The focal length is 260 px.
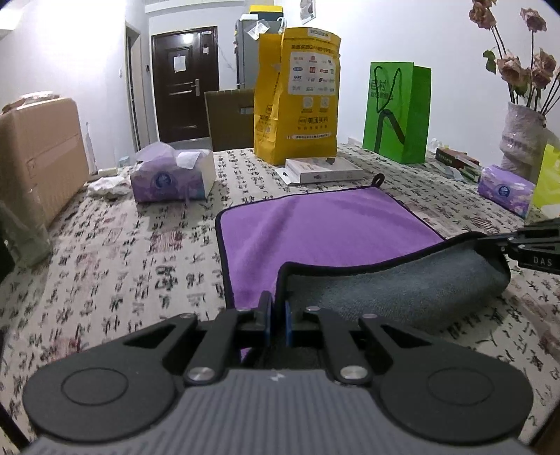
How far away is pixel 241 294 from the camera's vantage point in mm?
231

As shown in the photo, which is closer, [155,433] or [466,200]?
[155,433]

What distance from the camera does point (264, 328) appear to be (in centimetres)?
9.3

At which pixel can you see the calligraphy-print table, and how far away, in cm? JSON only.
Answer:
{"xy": [116, 252], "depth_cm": 29.4}

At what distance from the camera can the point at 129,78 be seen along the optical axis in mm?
2679

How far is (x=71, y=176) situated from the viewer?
1.421ft

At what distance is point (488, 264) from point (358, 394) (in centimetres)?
25.0

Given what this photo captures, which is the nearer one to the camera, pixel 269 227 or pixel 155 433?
pixel 155 433

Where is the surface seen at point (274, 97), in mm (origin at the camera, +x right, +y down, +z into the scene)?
(-9, -297, 517)

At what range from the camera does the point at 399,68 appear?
1.683 feet

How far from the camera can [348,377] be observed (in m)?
0.056

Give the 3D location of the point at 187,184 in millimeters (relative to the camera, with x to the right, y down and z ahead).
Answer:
(-147, -79, 397)

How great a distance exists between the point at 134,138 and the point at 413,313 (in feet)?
12.600

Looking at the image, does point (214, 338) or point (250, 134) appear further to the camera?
point (250, 134)

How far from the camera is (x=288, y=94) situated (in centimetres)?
47.9

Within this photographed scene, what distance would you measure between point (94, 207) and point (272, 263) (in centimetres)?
38.1

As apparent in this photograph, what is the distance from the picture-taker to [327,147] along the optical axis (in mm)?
586

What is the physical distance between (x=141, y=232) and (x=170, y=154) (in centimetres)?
13.6
